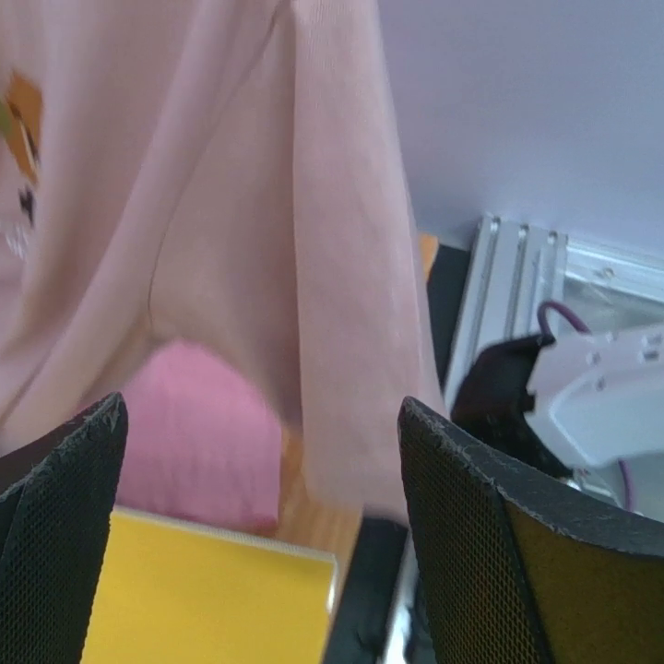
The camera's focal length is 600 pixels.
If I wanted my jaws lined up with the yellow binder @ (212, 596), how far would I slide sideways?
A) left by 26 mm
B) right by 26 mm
A
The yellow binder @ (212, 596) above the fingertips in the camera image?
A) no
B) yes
A
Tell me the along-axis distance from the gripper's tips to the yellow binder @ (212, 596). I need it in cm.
1.5 cm
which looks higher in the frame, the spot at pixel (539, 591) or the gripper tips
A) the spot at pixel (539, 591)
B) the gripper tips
B
